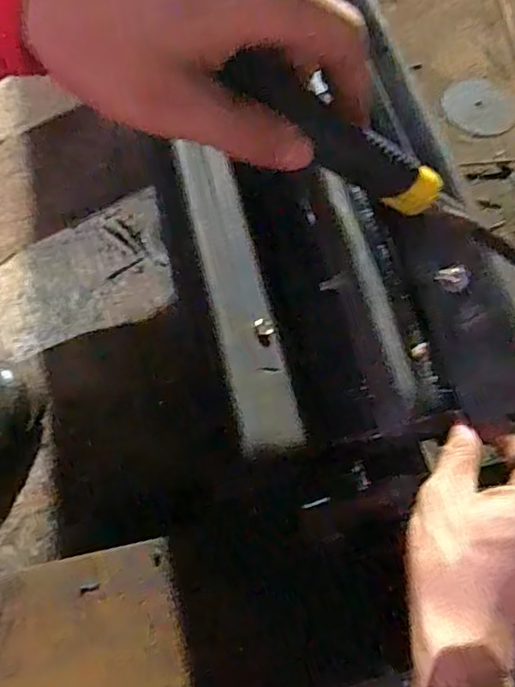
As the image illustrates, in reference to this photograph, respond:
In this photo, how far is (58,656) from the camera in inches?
13.55

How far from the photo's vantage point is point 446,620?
25.2 centimetres

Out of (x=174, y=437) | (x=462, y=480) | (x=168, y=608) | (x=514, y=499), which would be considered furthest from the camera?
(x=174, y=437)

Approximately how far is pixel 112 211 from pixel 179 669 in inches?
20.35

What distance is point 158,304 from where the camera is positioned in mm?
657

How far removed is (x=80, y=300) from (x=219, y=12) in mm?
516

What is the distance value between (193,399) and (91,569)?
0.273m

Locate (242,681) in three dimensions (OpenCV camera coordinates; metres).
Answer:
(-0.012, 0.292, 0.519)

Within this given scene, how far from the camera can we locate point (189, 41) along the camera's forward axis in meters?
0.186

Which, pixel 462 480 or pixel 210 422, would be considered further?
pixel 210 422

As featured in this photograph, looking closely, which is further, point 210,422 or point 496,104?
point 496,104

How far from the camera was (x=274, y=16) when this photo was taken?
0.190m

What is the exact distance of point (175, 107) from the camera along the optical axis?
0.644 ft

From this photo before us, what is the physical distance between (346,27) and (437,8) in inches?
31.36

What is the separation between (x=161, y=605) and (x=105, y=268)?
0.420 metres

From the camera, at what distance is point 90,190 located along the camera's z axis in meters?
0.718

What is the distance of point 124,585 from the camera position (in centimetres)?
35.9

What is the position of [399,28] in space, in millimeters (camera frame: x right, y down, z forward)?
(205, -454, 818)

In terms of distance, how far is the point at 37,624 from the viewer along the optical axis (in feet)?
1.149

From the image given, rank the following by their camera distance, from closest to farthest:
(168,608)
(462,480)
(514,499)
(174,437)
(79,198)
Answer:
1. (514,499)
2. (462,480)
3. (168,608)
4. (174,437)
5. (79,198)

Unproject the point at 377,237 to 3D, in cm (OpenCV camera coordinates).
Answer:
(7.2, -6.4, 34.4)

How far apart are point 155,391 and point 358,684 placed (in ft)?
1.084

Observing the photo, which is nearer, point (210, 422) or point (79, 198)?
point (210, 422)
